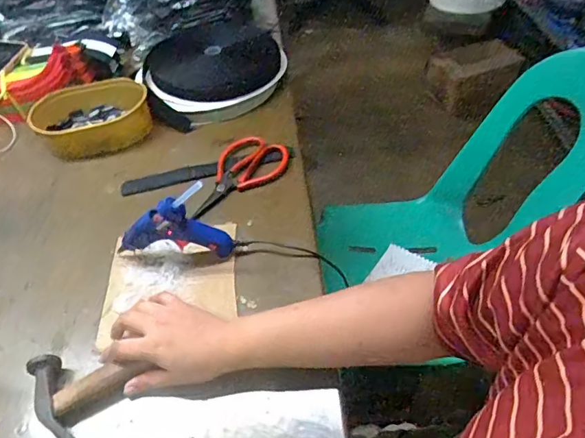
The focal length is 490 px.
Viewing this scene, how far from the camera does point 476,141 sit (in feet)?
3.08

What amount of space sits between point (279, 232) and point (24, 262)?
13.49 inches

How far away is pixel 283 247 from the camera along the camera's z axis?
1.972 ft

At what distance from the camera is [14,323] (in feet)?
1.83

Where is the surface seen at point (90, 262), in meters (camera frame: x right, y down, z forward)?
(-0.261, 0.057, 0.613)

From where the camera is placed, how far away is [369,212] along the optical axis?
1.01 meters

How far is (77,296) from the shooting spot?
0.58m

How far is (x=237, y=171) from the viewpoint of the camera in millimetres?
718

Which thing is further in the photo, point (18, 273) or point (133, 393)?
point (18, 273)

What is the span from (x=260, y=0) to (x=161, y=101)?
0.32 metres

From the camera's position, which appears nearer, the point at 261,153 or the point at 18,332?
the point at 18,332

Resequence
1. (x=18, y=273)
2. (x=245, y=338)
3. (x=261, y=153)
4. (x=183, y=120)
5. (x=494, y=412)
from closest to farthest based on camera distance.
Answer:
1. (x=494, y=412)
2. (x=245, y=338)
3. (x=18, y=273)
4. (x=261, y=153)
5. (x=183, y=120)

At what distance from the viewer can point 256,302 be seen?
0.56m

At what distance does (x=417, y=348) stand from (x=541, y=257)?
0.18m

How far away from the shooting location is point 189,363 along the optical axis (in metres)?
0.47

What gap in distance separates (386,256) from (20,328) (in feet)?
2.09

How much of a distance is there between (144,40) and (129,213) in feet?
1.43

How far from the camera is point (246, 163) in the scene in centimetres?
71.8

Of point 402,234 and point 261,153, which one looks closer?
point 261,153

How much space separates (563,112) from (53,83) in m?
0.85

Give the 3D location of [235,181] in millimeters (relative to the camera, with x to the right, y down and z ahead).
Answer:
(-82, -54, 702)

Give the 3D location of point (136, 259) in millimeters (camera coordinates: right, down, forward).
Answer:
(-196, 51, 601)

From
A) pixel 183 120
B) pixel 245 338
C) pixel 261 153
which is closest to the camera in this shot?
pixel 245 338
